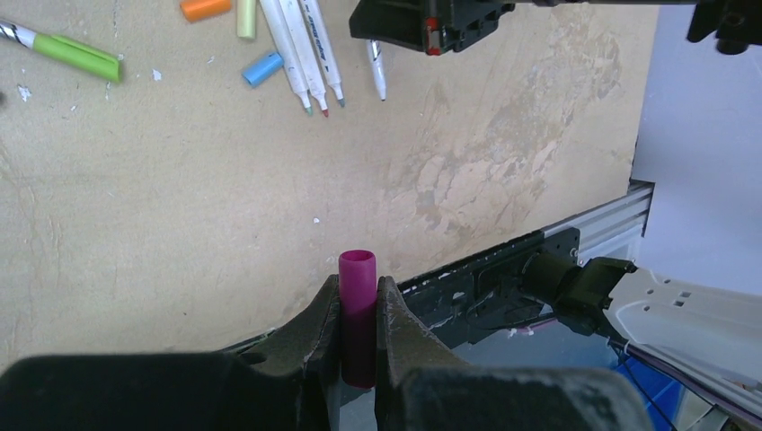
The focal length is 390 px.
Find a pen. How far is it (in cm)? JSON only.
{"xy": [65, 49], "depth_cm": 22.5}
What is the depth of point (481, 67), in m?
0.399
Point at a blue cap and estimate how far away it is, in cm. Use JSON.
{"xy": [268, 65], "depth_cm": 28.4}
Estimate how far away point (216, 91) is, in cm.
28.0
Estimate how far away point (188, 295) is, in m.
0.315
